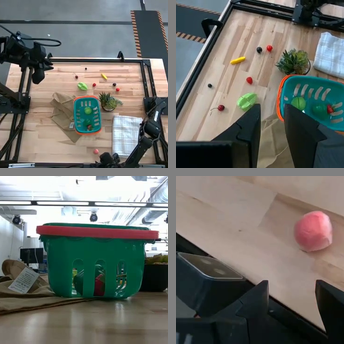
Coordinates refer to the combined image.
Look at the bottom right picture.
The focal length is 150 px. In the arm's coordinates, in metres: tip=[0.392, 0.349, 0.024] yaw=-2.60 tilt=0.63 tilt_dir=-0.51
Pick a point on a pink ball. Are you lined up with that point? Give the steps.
Pink ball: pixel (313, 231)
Where the gripper would land if lowered straight down: (301, 286)
Gap right in the picture: about 0.015 m
Gap up in the picture: about 0.041 m
Picture right, in the arm's axes = (cos(yaw), sin(yaw)) = (cos(-2.60), sin(-2.60)) = (-0.857, -0.516)
Picture up, in the arm's axes = (-sin(yaw), cos(yaw)) = (0.516, -0.857)
Move = gap right * picture right + gap up * picture up = 0.015 * (-0.857, -0.516) + 0.041 * (0.516, -0.857) = (0.008, -0.043) m
New position = tip + move = (0.392, 0.349) + (0.008, -0.043) = (0.400, 0.306) m
Length of the move = sqrt(0.008^2 + (-0.043)^2) = 0.044 m
Lined up (within 0.02 m)? 0.044 >= 0.02, so no
